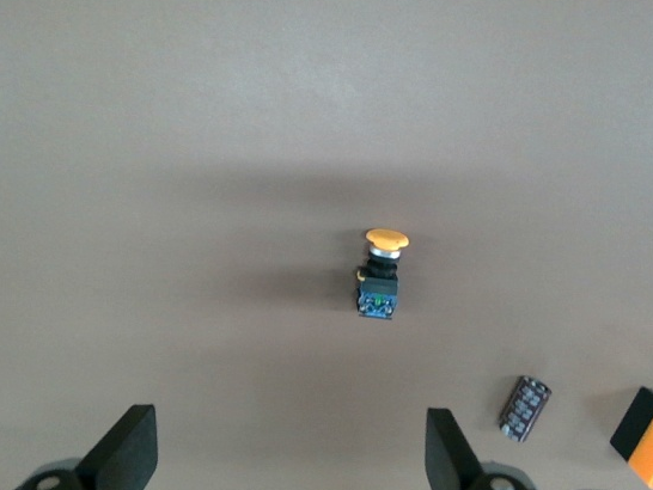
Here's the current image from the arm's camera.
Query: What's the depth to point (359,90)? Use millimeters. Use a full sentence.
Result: In camera coordinates, point (359,90) has a depth of 410 millimeters.
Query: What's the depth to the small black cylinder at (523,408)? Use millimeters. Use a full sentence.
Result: In camera coordinates, the small black cylinder at (523,408) has a depth of 468 millimeters.
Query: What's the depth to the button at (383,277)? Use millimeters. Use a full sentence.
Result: In camera coordinates, the button at (383,277) has a depth of 431 millimeters.
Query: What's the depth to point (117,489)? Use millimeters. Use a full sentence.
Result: In camera coordinates, point (117,489) has a depth of 121 millimeters.
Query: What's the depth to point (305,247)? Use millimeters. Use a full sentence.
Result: In camera coordinates, point (305,247) has a depth of 446 millimeters.
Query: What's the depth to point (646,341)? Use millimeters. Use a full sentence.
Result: In camera coordinates, point (646,341) has a depth of 475 millimeters.
